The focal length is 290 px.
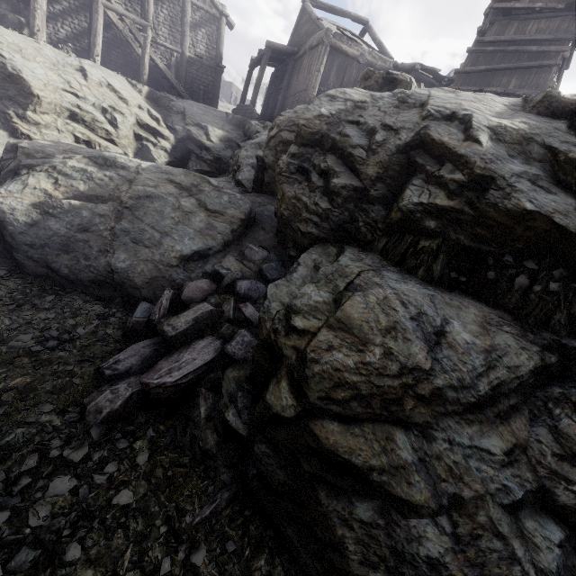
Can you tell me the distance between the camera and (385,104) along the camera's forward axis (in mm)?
6223

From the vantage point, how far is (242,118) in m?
17.7

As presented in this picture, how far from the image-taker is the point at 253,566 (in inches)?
129

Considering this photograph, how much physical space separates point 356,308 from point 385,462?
167 centimetres

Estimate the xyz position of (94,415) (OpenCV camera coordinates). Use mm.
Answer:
(-2749, 1814, 4102)

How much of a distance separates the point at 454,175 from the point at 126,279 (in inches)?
269

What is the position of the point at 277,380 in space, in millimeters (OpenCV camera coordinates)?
(-127, 1133, 3537)

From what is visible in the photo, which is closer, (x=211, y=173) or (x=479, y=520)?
(x=479, y=520)

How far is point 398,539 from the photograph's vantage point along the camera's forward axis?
284 cm

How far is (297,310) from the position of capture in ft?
12.4

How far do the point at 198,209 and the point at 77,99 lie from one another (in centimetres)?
999

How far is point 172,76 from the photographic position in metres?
17.7

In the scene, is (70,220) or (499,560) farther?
(70,220)

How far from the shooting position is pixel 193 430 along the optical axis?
432cm

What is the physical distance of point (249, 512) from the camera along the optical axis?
3.70 metres

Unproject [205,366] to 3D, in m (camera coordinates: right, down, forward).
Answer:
(-1.35, 1.29, 4.73)

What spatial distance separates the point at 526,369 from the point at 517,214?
79.9 inches

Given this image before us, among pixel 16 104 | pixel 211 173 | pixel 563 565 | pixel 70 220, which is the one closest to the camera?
pixel 563 565

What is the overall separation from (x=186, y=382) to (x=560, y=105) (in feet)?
25.3

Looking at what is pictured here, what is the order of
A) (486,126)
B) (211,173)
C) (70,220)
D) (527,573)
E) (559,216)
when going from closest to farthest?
1. (527,573)
2. (559,216)
3. (486,126)
4. (70,220)
5. (211,173)

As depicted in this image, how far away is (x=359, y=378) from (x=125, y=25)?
79.6 feet

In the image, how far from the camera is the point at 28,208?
659 centimetres

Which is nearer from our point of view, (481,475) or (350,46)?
(481,475)
